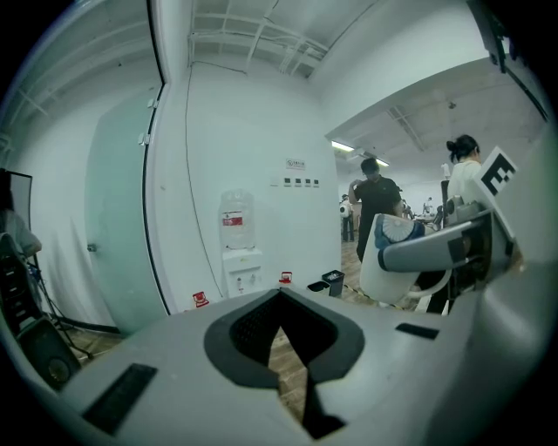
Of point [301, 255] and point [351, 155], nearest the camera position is point [301, 255].
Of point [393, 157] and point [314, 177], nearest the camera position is point [314, 177].
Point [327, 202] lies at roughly 1.63 m from the camera.
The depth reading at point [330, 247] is 1.67 m.
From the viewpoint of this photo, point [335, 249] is 1.71 m away.
